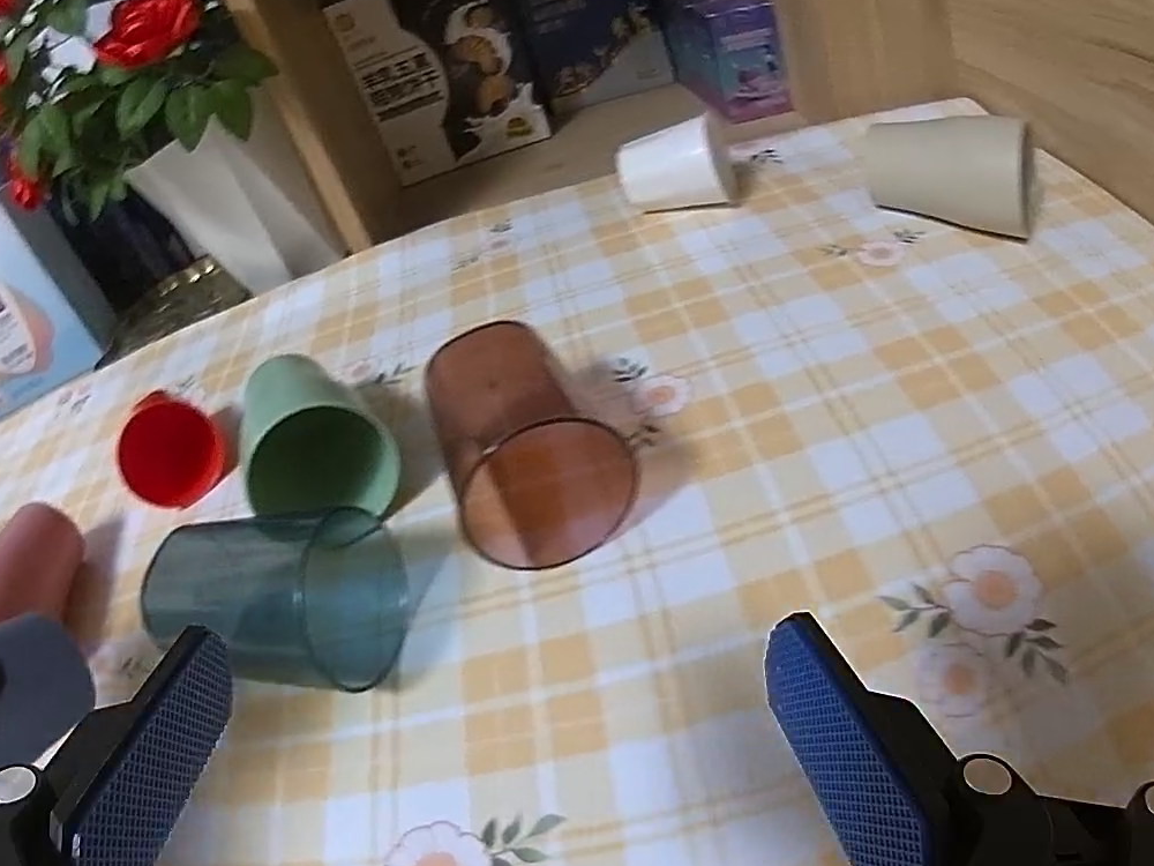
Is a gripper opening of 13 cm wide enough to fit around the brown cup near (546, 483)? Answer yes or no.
yes
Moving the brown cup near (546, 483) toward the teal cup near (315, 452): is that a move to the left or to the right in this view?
left
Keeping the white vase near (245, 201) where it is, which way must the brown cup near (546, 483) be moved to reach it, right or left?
left
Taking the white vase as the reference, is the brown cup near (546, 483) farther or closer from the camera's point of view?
closer
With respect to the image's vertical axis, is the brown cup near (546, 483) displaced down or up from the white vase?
down
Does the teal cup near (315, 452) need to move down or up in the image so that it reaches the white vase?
up
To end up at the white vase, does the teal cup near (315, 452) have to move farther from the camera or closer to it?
farther
